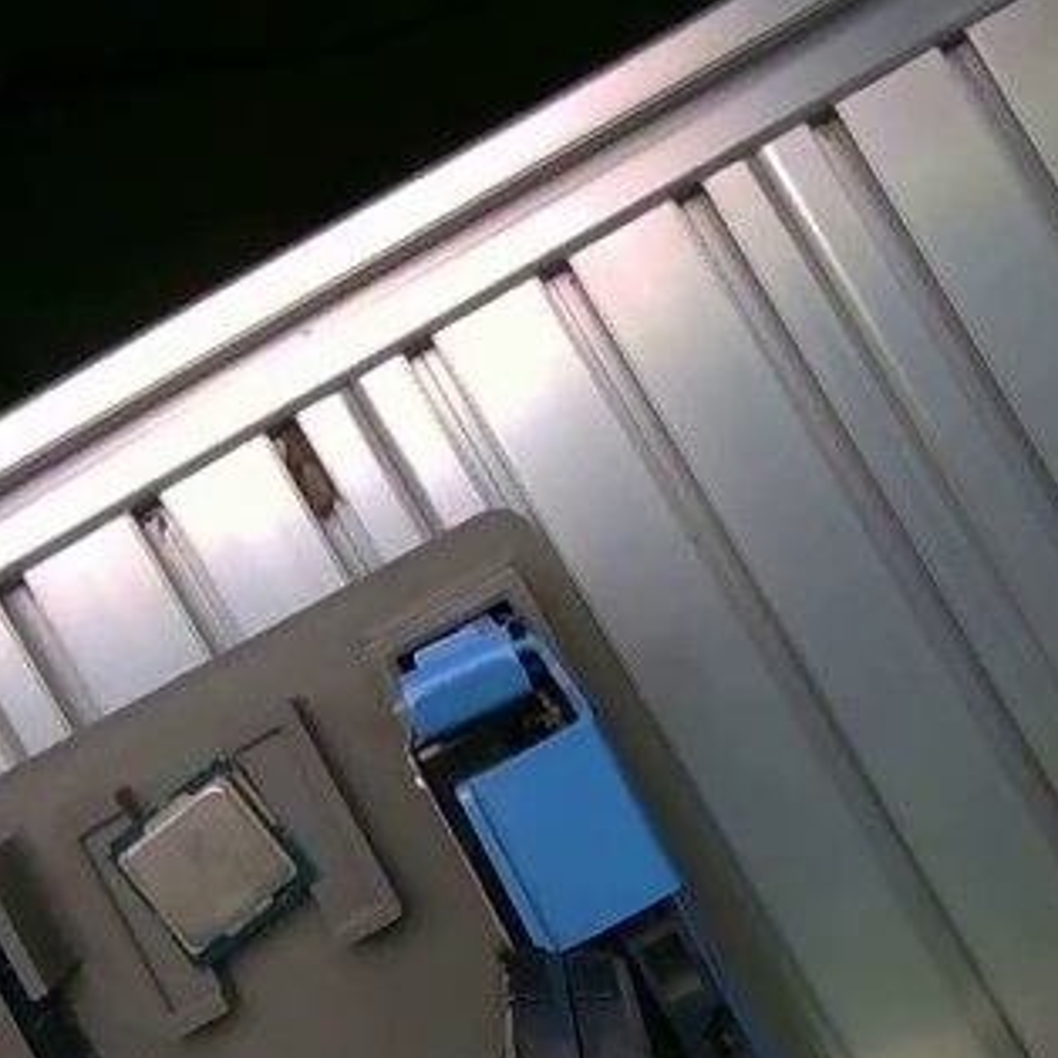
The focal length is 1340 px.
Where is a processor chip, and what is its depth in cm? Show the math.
Pixel: (207, 857)
Edge pixels: (151, 912), (269, 821)
Apparent size = √((269 - 151)² + (912 - 821)²) = 149 px
True size ≈ 3.5 cm
Depth = focal length × true size / apparent size = 1340 × 3.5 / 149 = 31.5 cm
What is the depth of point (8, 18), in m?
1.149
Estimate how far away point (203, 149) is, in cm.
114.9
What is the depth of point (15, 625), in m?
0.339
